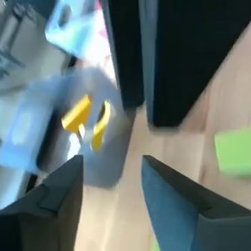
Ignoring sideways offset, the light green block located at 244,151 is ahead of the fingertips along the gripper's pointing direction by 5.8cm.
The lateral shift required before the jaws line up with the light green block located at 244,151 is 10.3cm to the right.
